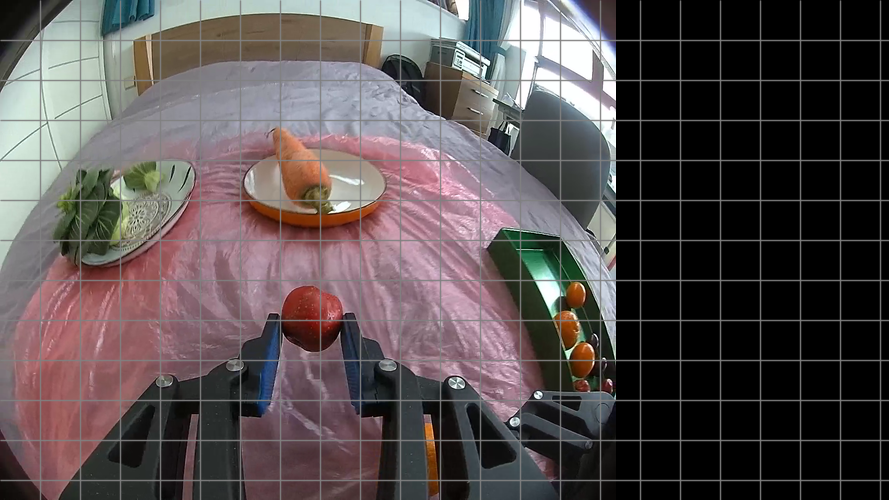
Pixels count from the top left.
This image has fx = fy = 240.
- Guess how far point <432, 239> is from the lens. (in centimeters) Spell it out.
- Twenty-two centimetres
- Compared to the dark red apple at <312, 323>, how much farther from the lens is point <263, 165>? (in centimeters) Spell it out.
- Nineteen centimetres
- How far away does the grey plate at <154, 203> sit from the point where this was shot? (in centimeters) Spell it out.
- Twenty-six centimetres
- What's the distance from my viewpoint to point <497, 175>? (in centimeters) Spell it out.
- Forty centimetres
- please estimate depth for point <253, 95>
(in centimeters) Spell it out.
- Sixty-three centimetres
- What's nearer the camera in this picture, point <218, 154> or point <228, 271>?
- Point <228, 271>
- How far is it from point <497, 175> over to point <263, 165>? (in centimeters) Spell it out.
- Fifty-three centimetres
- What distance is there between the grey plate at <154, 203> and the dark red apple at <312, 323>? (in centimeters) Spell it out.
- Twenty-eight centimetres
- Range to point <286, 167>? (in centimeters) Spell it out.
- Twenty-four centimetres
